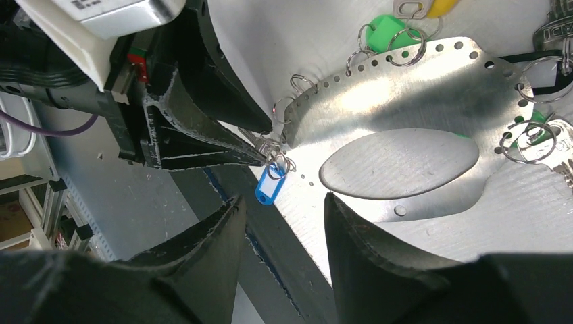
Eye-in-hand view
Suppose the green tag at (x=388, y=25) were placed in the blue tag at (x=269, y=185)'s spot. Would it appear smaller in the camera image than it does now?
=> yes
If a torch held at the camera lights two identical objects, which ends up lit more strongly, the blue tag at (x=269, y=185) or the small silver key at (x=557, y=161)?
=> the small silver key
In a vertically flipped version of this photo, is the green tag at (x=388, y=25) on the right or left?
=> right
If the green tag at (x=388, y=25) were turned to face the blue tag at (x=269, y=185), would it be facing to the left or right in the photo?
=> left
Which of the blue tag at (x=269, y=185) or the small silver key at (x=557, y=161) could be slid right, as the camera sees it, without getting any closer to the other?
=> the small silver key
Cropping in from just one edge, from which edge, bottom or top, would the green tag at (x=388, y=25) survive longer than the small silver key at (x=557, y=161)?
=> bottom
